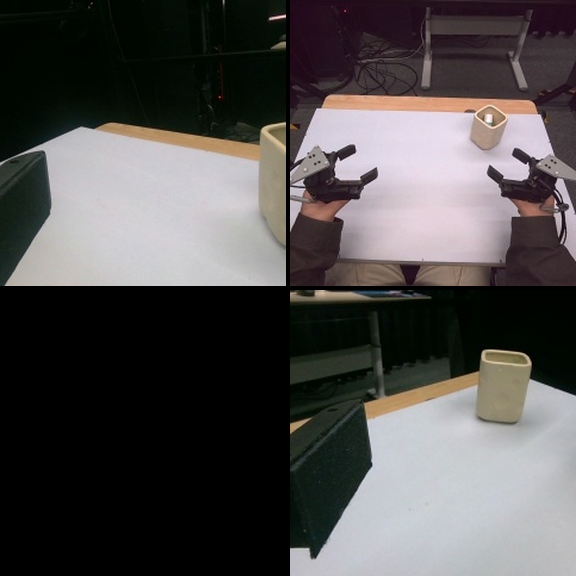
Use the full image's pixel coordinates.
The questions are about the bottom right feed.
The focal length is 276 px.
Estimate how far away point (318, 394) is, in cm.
201.6
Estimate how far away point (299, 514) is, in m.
0.067
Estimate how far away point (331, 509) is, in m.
0.079
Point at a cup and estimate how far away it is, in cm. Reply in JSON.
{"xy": [504, 385], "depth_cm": 44.2}
